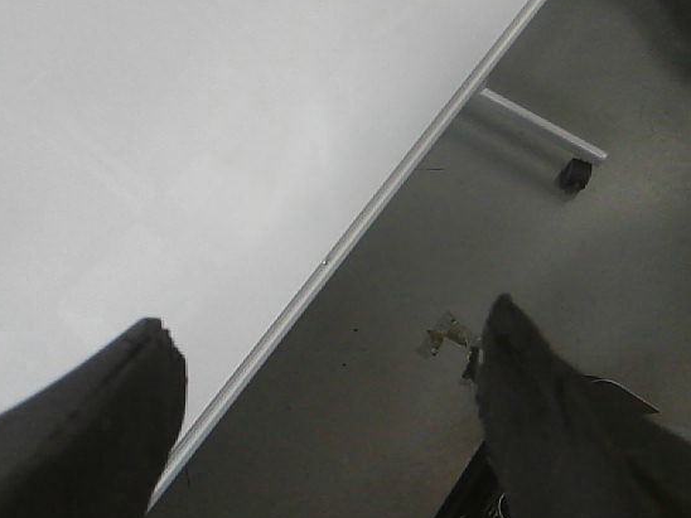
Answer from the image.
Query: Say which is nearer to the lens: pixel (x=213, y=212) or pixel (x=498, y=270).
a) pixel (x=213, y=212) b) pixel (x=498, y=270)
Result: a
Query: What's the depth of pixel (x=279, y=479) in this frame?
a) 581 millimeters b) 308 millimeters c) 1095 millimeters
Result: c
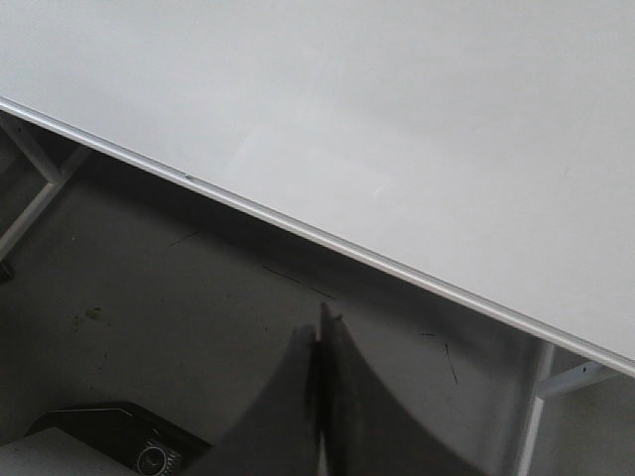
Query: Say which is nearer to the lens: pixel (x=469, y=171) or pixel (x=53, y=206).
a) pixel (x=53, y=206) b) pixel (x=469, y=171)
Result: b
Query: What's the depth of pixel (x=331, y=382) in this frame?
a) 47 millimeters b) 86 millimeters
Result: b
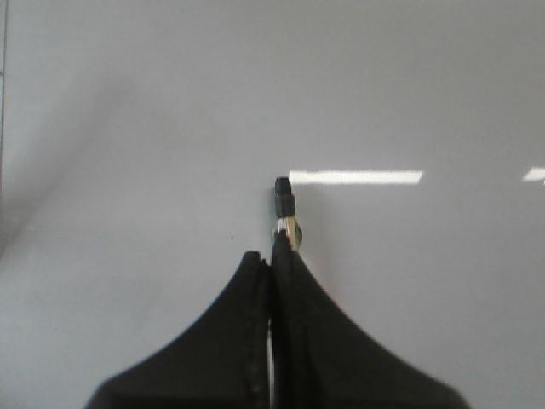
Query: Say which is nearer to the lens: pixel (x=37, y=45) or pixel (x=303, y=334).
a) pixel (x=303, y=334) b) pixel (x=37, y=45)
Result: a
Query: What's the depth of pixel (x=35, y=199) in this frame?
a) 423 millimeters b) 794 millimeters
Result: a
